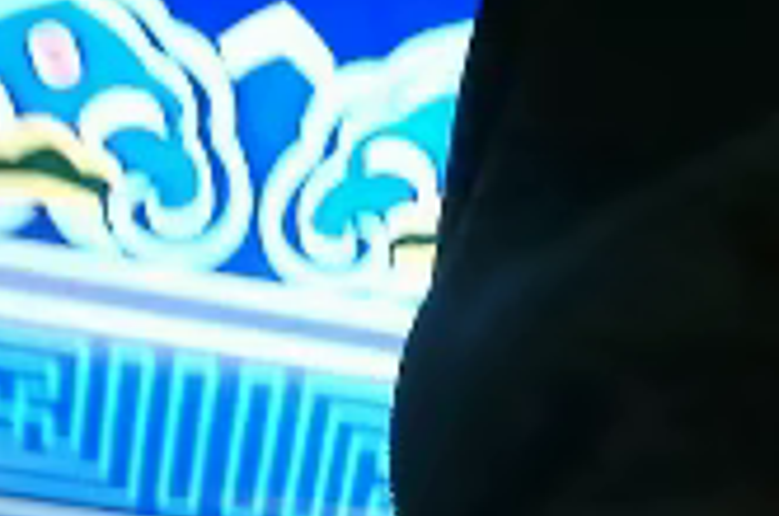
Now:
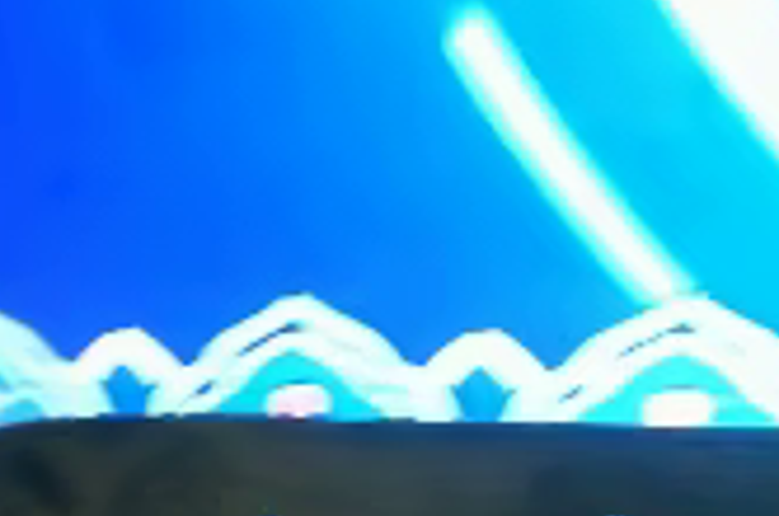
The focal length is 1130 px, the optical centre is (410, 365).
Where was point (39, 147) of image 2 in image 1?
out of view
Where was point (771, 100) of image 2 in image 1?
out of view
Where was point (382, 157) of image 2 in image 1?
out of view
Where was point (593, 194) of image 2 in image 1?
out of view
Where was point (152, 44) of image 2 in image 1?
out of view
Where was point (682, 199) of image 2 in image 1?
out of view
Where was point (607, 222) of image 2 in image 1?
out of view
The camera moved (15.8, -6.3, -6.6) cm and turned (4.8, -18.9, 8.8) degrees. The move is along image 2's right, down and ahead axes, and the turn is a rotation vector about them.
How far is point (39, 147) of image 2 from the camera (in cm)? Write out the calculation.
In image 1: out of view, so can't triangulate
Estimated depth ≈ 29.9 cm
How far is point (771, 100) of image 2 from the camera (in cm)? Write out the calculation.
In image 1: out of view, so can't triangulate
Estimated depth ≈ 24.8 cm
